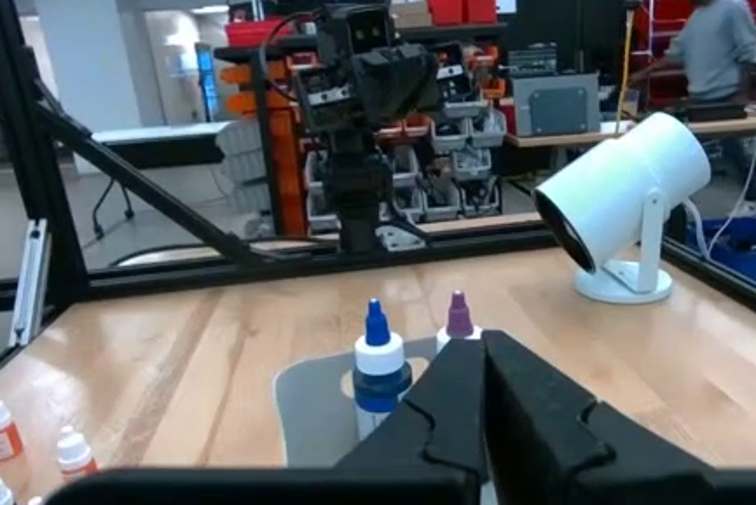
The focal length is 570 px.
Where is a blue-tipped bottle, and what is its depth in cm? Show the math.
Pixel: (381, 371)
Endpoints: (355, 369), (409, 369)
Apparent size = 409 - 355 = 54 px
True size ~ 3.0 cm
Depth = focal length * true size / apparent size = 570 * 3.0 / 54 = 31.7 cm
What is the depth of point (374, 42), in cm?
56.7
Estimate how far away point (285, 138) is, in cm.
247.9
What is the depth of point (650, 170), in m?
0.540
